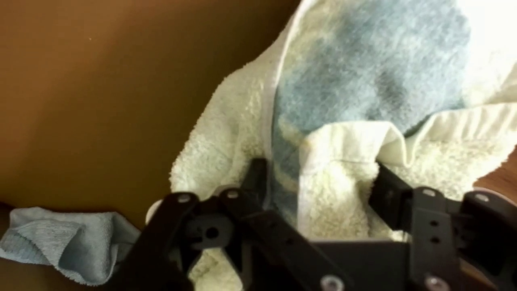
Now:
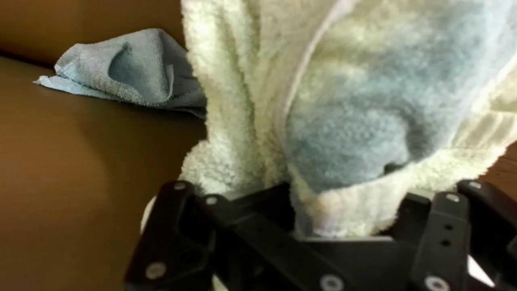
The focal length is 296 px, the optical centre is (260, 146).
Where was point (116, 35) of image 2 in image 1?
[72, 211]
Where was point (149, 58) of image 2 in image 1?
[98, 242]
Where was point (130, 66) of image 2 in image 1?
[80, 245]
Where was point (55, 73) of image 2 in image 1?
[8, 224]
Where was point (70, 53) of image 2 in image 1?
[28, 215]
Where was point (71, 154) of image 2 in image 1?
out of view
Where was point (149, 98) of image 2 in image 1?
[90, 279]
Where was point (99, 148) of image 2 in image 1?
out of view
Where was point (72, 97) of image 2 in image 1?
[20, 269]
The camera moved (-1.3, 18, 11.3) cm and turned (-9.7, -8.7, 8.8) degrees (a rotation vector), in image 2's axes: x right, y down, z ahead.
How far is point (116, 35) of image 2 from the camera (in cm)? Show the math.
Match in image 1: (72, 211)
Lens distortion: small
Corrected for the turn = (72, 211) rotated by (9.7, 8.7, -8.8) degrees = (141, 179)
Disparity in y = 179 - 35 = 144 px
Pixels from centre = 179 - 146 = 33 px
Depth = (focal length · move down - pixels from centre · move ahead) / disparity = (296 · 18 - 33 · 11.3) / 144 = (5328 - 372.9) / 144 = 4955.1 / 144 = 34.4 cm
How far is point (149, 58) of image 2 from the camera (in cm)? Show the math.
Match in image 1: (98, 242)
Lens distortion: small
Corrected for the turn = (98, 242) rotated by (9.7, 8.7, -8.8) degrees = (169, 203)
Disparity in y = 203 - 58 = 145 px
Pixels from centre = 203 - 146 = 57 px
Depth = (focal length · move down - pixels from centre · move ahead) / disparity = (296 · 18 - 57 · 11.3) / 145 = (5328 - 644.1) / 145 = 4683.9 / 145 = 32.3 cm
